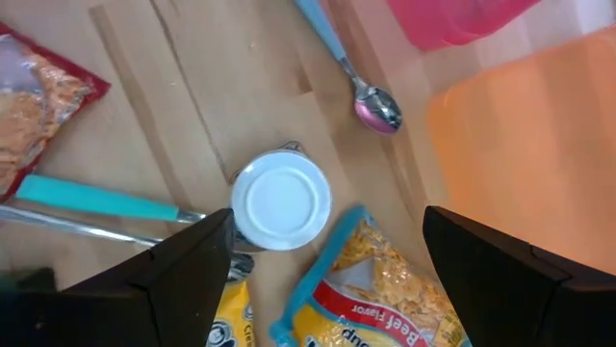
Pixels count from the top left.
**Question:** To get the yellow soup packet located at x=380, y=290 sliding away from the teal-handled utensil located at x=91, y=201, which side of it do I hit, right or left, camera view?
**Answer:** Left.

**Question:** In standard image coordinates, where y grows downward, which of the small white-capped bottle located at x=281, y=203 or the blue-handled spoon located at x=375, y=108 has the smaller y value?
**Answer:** The blue-handled spoon.

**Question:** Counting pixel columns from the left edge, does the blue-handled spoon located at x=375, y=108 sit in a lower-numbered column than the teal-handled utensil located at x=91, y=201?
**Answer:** No.

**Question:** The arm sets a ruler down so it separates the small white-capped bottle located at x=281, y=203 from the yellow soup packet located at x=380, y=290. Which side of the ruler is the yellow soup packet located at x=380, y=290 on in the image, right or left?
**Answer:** Right.

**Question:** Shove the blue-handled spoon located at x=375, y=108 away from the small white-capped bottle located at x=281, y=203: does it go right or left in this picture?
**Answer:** Right.

